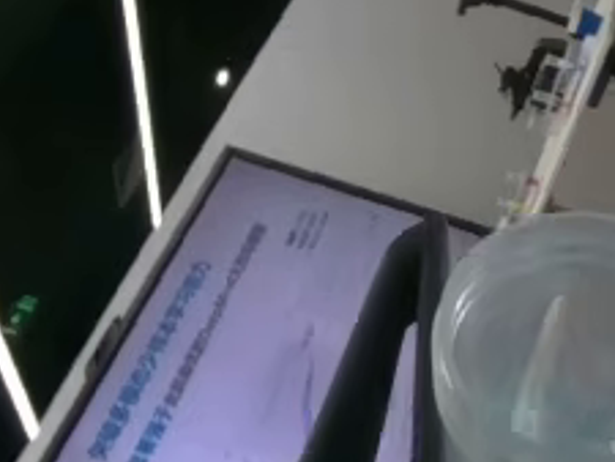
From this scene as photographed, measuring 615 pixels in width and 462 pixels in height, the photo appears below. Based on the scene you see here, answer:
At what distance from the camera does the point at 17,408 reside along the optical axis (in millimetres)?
5055

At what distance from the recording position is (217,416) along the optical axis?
116.26 inches

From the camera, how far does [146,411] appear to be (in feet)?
9.691

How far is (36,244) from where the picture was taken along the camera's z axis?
4.824m

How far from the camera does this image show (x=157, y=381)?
301.6cm

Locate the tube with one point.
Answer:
(575, 455)

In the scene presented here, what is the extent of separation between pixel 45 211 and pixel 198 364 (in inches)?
80.54

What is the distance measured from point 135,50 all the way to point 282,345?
2.477 m

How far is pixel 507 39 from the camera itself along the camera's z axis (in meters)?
4.337

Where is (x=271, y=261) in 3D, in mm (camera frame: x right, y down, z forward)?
(-115, 114, 3331)

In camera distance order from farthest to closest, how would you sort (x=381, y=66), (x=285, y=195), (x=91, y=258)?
(x=91, y=258) > (x=381, y=66) > (x=285, y=195)

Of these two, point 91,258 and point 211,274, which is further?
point 91,258

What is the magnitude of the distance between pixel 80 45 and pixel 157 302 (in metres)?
1.958

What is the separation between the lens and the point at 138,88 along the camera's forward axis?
203.11 inches

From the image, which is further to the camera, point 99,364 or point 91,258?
point 91,258

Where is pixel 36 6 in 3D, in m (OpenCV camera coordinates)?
(-1.194, -1.012, 4.382)

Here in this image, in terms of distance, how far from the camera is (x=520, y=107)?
334.2 centimetres

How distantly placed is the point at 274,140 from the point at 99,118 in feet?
4.496
